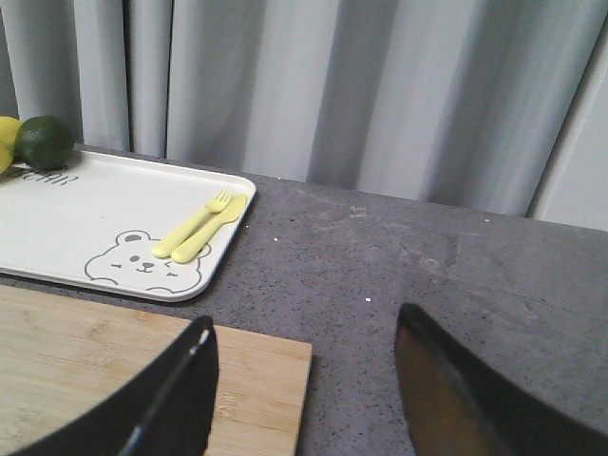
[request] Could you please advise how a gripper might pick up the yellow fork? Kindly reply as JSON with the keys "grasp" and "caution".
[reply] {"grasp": "Close the fingers across the narrow width of the handle, near its middle.", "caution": "Approach gently from above so as not to push into the surface beneath or disturb the yellow utensil alongside."}
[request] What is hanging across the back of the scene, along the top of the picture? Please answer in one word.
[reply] Curtain
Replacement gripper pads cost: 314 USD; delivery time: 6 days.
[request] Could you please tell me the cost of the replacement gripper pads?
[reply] The replacement gripper pads cost 314 USD.
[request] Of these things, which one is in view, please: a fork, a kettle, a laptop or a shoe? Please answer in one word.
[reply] Fork
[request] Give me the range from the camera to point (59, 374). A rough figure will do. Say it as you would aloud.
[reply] Thirty-four centimetres
